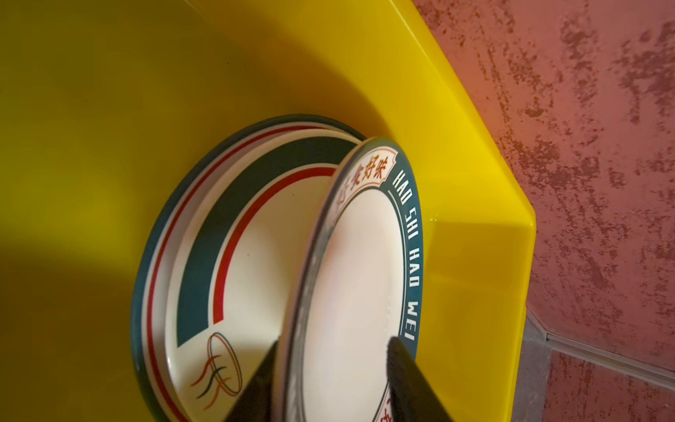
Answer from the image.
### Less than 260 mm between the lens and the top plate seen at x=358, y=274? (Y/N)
Y

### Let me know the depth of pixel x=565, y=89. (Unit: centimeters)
16.8

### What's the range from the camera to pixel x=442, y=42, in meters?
0.175

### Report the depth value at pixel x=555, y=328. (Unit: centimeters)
67.2

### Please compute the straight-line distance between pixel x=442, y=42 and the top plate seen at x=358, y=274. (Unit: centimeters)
15.7

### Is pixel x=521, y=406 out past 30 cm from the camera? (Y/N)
Y

